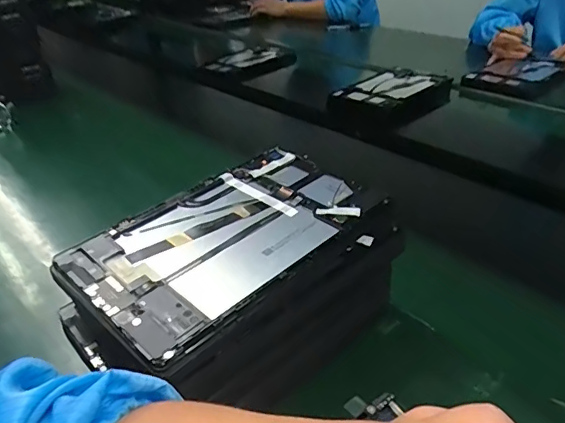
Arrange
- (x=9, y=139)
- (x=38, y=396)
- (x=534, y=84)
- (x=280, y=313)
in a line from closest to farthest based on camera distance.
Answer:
1. (x=38, y=396)
2. (x=280, y=313)
3. (x=9, y=139)
4. (x=534, y=84)

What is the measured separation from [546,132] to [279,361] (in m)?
1.35

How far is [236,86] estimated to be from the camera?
1283mm

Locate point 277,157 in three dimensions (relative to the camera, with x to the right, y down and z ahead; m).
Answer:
(-0.005, -0.054, 0.474)

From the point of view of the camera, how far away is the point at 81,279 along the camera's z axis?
335 millimetres

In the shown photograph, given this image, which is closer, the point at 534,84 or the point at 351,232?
the point at 351,232

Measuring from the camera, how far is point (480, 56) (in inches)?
51.41

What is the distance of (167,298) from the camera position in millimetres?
313

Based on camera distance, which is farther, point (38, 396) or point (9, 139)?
point (9, 139)

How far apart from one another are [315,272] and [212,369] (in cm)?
10.1

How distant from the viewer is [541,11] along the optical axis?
126.6 cm

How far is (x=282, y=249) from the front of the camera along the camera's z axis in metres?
0.36

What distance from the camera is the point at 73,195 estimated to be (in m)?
0.94

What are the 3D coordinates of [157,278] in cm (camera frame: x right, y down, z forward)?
(-8.8, 4.7, 33.4)

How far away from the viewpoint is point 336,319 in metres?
0.39

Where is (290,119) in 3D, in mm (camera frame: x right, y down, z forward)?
(28, -304, 1572)

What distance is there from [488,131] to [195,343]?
4.468ft

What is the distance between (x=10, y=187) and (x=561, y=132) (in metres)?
1.42

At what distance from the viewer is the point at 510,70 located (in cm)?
106.3

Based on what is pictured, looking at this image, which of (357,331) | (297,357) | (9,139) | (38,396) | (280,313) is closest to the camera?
(38,396)

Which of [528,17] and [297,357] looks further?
[528,17]

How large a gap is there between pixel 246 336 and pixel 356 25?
160.6cm

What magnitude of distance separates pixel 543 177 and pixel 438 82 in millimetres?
656
